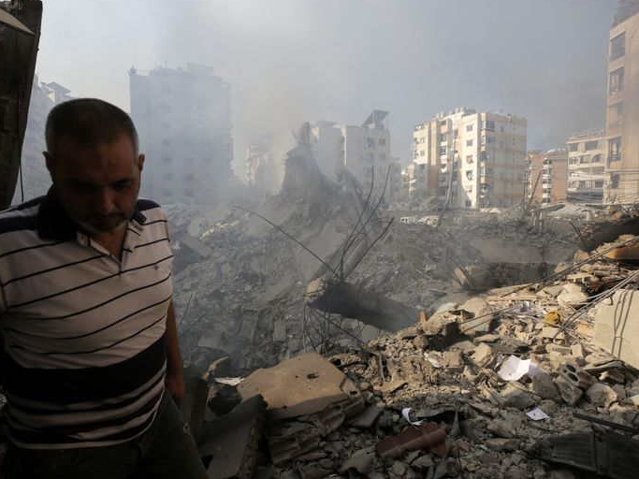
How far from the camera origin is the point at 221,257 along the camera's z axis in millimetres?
18764

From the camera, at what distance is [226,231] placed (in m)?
22.5

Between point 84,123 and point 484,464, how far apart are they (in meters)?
2.88

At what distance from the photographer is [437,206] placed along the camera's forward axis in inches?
1523

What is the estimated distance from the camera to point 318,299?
31.0 ft

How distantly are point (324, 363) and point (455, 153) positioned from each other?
57.5m

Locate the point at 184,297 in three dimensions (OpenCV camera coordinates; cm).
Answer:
(-571, 243, 1534)

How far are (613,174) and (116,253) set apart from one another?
44490 mm

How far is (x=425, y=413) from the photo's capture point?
111 inches

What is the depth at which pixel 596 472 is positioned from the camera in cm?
223

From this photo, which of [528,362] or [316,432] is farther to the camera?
[528,362]

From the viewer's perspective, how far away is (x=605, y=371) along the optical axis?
11.5 feet

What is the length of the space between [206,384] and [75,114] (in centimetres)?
212

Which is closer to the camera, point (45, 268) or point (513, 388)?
point (45, 268)

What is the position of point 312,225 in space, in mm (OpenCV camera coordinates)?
(-420, -708, 19368)

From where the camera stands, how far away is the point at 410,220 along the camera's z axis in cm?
2707

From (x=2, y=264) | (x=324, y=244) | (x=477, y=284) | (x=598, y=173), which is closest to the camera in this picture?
(x=2, y=264)

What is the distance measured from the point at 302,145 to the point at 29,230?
23.7m

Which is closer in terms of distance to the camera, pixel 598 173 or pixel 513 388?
pixel 513 388

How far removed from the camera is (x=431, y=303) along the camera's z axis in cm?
1141

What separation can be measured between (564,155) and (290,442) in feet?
231

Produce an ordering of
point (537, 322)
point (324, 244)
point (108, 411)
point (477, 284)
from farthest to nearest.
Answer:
point (324, 244) → point (477, 284) → point (537, 322) → point (108, 411)

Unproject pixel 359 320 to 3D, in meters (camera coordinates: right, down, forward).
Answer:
(1.06, 2.15, 9.86)
